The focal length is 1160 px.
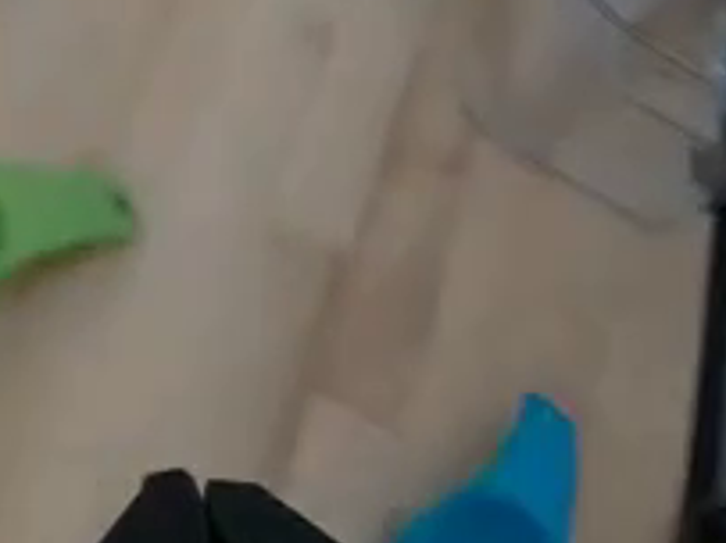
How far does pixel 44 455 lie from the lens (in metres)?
0.441

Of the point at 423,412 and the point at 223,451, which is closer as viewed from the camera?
the point at 223,451

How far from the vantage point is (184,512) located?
0.092 metres

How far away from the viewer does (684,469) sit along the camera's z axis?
2.028 feet

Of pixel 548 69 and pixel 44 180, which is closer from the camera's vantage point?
pixel 44 180

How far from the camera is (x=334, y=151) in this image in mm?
590

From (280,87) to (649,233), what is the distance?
0.226 m

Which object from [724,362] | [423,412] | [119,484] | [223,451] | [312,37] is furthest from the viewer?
[724,362]

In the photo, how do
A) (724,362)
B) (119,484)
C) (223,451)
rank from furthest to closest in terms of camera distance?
(724,362), (223,451), (119,484)

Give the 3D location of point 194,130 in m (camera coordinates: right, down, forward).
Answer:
(-0.081, -0.067, 0.550)

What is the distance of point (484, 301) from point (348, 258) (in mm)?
77

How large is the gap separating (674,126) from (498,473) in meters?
0.237

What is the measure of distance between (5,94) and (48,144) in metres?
0.030

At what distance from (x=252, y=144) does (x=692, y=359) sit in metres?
0.263

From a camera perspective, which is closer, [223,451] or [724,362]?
[223,451]

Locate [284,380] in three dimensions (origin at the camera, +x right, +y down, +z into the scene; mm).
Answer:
(-36, 48, 516)

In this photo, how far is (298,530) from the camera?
0.299ft

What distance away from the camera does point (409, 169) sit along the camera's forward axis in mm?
612

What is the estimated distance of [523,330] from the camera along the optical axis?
1.978ft

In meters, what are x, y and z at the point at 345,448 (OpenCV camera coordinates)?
(-0.009, 0.078, 0.518)

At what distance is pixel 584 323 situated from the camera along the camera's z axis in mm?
627

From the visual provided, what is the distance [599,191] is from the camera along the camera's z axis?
0.675 meters

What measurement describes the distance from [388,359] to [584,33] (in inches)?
7.62
